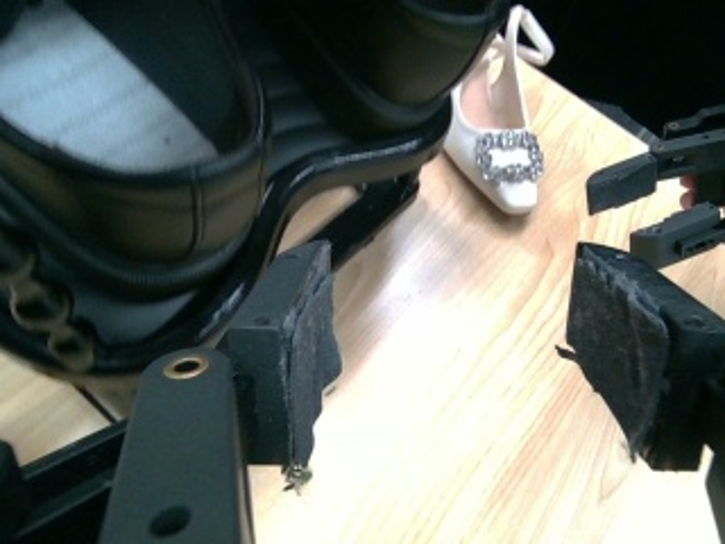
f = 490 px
farther from camera (pixel <359, 189> vs pixel <492, 511>)	pixel <359, 189>
closer to viewer pixel <10, 230> vs the dark shoe at <94, 146>	pixel <10, 230>
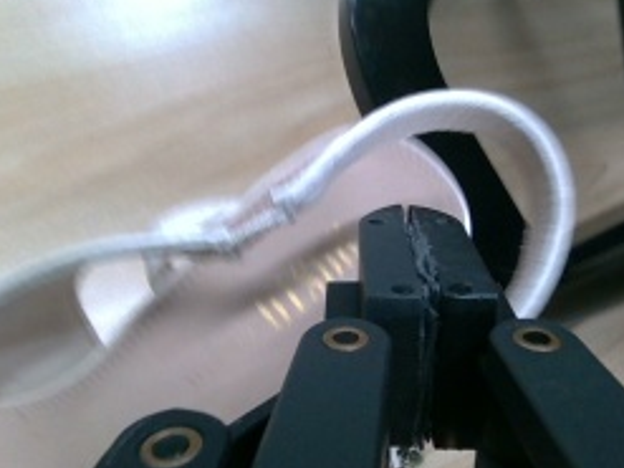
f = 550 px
farther from camera (pixel <188, 380> vs pixel <438, 223>)	pixel <188, 380>
closer to viewer pixel <170, 173> vs pixel <559, 44>	pixel <170, 173>
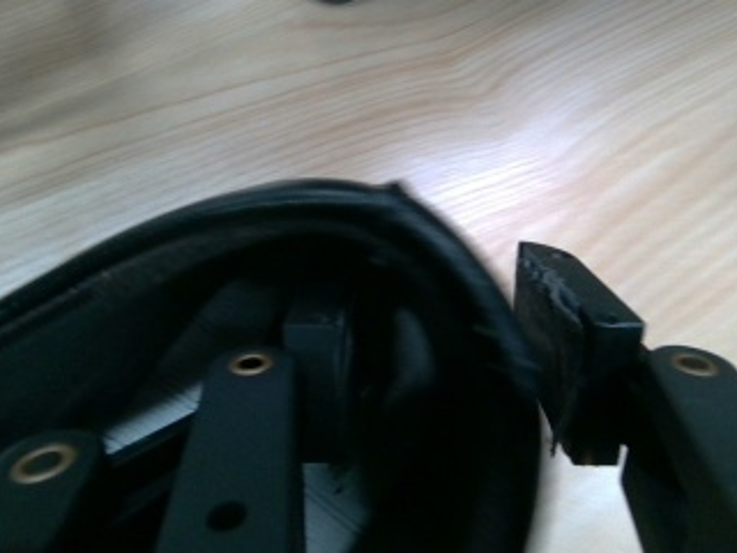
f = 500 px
closer to viewer pixel <323, 415> vs pixel <567, 97>	pixel <323, 415>
